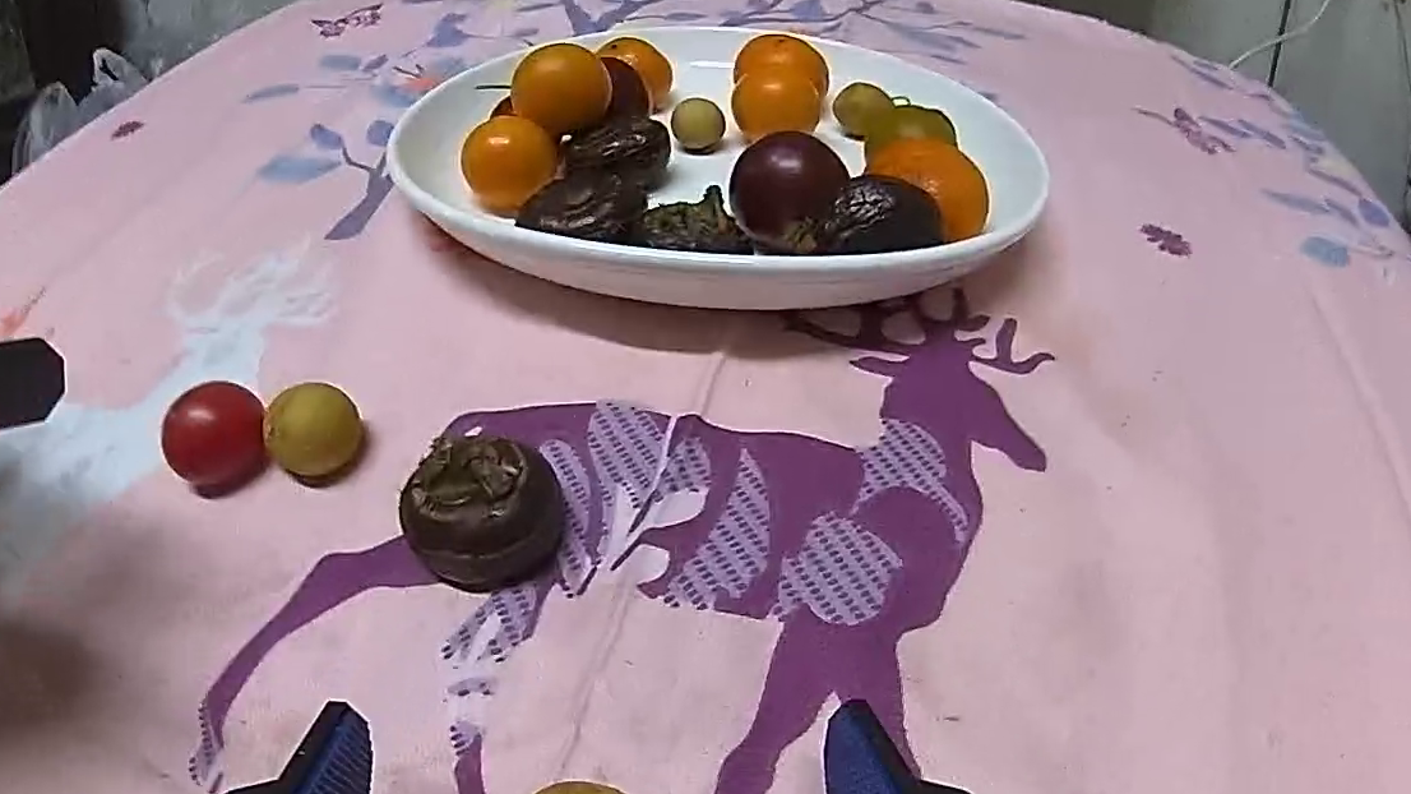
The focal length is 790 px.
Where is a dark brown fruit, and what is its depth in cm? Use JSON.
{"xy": [479, 508], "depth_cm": 16.9}
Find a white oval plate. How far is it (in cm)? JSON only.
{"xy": [450, 110], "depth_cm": 31.1}
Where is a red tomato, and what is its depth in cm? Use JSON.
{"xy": [216, 421], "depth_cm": 19.4}
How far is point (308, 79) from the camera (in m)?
0.43
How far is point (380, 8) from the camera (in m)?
0.52
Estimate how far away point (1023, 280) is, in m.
0.24
